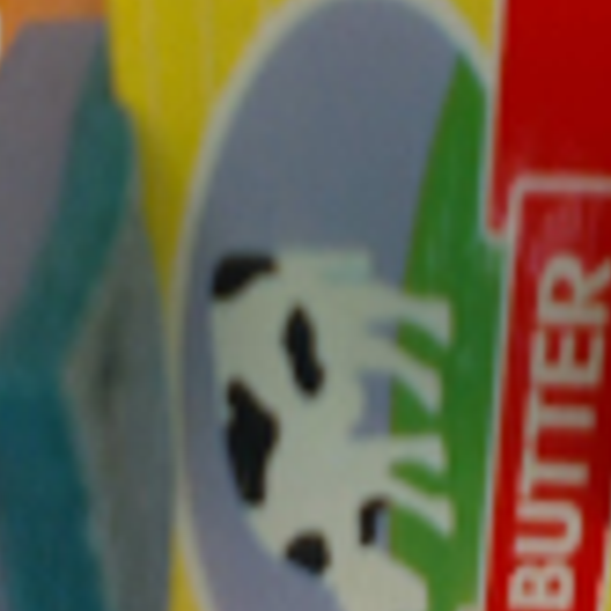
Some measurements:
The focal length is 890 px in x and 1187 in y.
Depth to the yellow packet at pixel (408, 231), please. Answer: 7.3 centimeters
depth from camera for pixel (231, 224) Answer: 7.4 centimeters
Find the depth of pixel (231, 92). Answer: 7.0 centimeters
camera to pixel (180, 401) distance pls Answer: 7.9 centimeters
